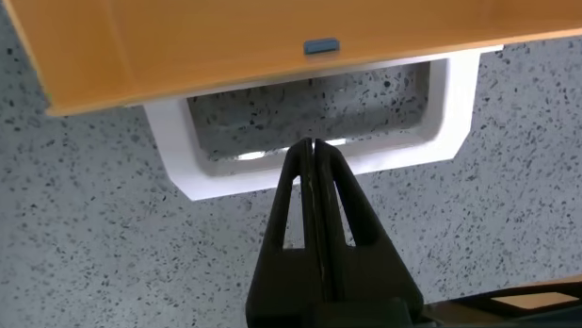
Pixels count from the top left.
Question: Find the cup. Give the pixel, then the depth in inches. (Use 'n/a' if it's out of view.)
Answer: n/a

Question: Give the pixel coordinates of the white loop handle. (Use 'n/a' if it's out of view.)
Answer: column 444, row 99

